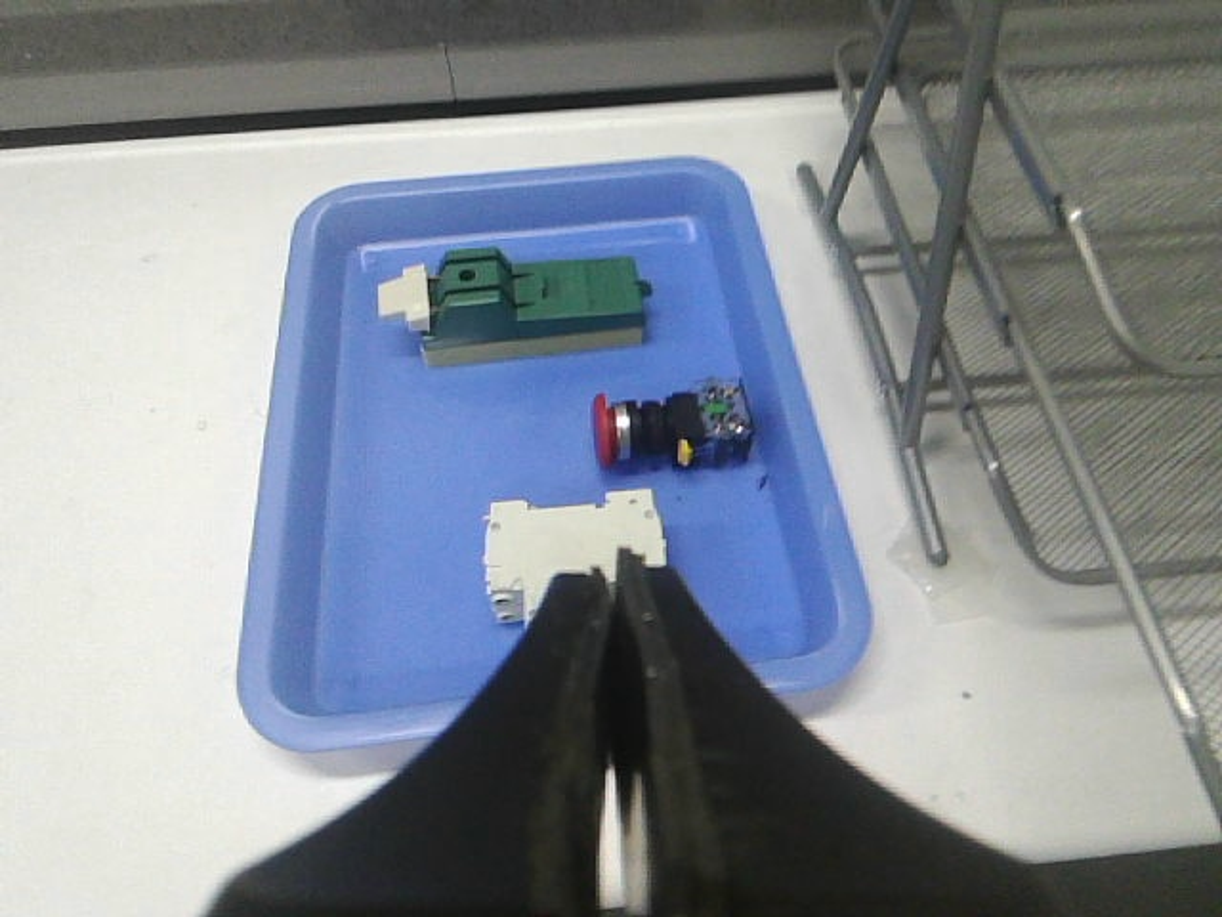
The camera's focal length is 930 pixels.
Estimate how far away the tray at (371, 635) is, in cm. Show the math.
Real size ≈ 25.9 cm
Edges: (262, 477), (810, 408)
Apparent size = √((810 − 262)² + (477 − 408)²) = 552 px
Depth = focal length × real size / apparent size = 930 × 25.9 / 552 = 43.6 cm
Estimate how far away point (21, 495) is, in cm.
47.0
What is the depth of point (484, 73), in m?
0.618
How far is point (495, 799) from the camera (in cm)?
6.7
